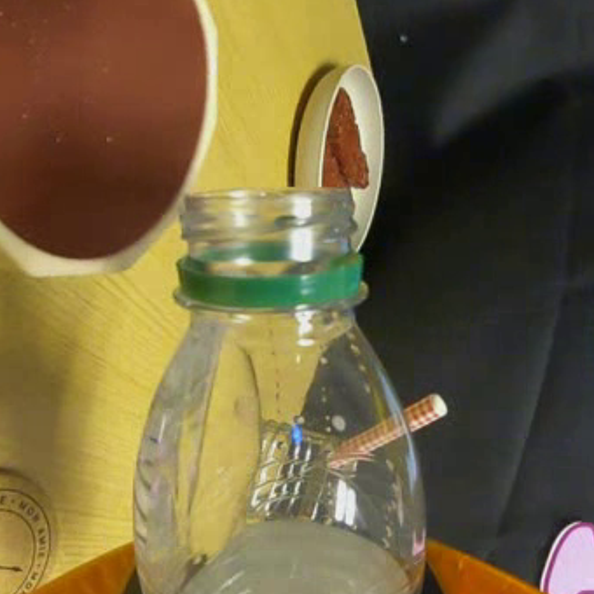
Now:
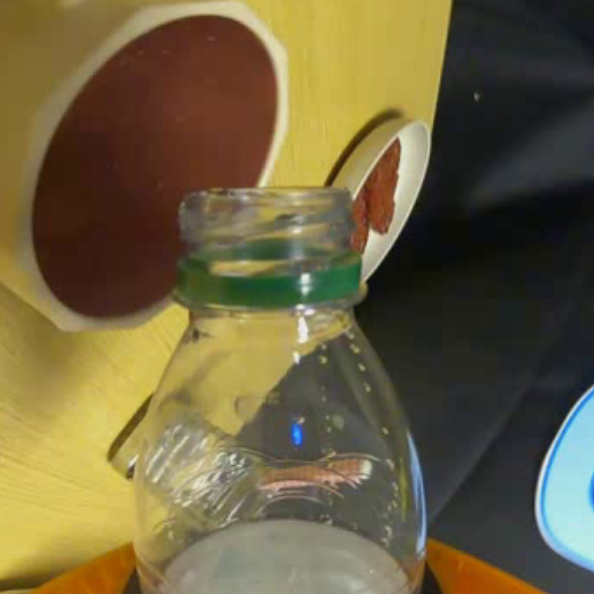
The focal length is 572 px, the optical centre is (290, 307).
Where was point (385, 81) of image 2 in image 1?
[310, 40]
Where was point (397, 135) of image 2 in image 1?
[340, 83]
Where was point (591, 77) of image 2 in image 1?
out of view
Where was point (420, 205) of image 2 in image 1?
[389, 151]
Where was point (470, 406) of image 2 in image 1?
[516, 326]
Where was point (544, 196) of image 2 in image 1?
[501, 107]
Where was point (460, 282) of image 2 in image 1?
[455, 212]
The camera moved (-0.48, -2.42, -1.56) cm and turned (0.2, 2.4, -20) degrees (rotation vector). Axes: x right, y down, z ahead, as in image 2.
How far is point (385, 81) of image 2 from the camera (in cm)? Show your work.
Match in image 1: (310, 40)
Lens distortion: too large to triangulate
Depth ~ 53.7 cm
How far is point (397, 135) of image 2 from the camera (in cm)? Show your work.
Match in image 1: (340, 83)
Lens distortion: too large to triangulate
Depth ~ 54.8 cm
